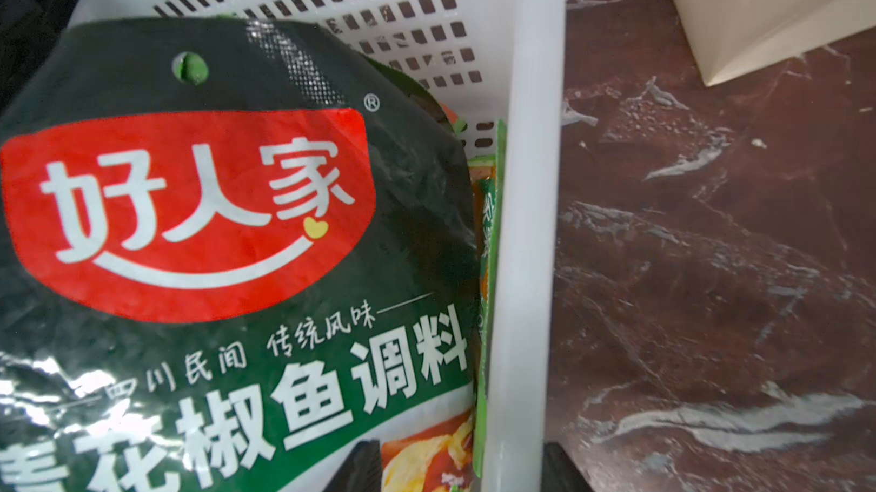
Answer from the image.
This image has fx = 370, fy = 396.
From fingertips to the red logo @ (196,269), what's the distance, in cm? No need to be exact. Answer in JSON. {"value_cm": 8}
